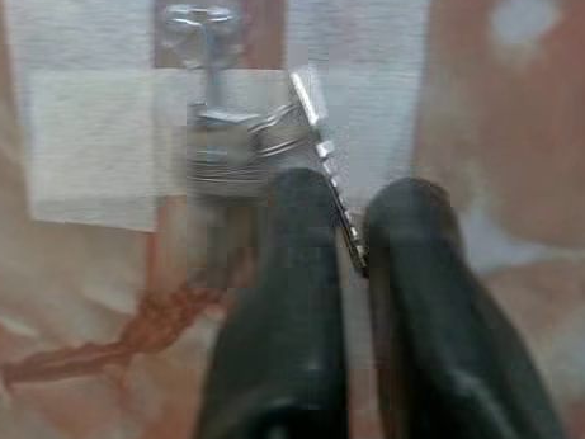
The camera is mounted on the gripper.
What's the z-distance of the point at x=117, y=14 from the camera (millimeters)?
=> 111
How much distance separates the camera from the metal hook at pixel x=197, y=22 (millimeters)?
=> 112
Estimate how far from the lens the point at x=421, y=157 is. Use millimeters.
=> 128
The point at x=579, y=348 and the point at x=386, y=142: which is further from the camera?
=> point at x=579, y=348
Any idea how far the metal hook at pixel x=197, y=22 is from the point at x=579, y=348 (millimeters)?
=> 146
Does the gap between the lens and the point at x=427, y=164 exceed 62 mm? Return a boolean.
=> true
